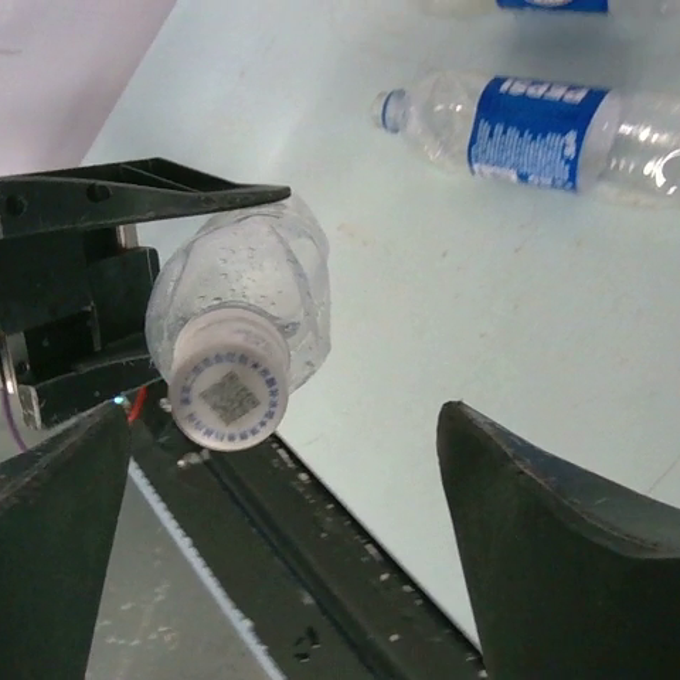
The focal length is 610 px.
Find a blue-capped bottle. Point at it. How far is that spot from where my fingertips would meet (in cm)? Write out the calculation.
Where the fingertips would meet: at (281, 414), depth ≈ 14.9 cm
Blue-capped bottle: at (626, 148), depth ≈ 34.7 cm
Ahead = object depth - fingertip depth = 34.7 - 14.9 = 19.8 cm
Right of the fingertips ≈ 19.7 cm
Down from the fingertips ≈ -12.8 cm
Total distance = √(ahead² + right² + down²) = √(19.8² + 19.7² + (-12.8)²) = 30.7 cm
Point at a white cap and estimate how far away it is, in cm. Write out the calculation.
Pixel: (227, 395)
Edges: (226, 450), (231, 308)
Span in pixels = √((231 - 226)² + (450 - 308)²) = 142 px
True span ≈ 3.5 cm
Distance from the camera = focal length × true span / span in pixels = 610 × 3.5 / 142 = 15.0 cm
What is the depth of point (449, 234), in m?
0.447
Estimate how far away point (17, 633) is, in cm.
8.8
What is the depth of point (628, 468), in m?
0.352
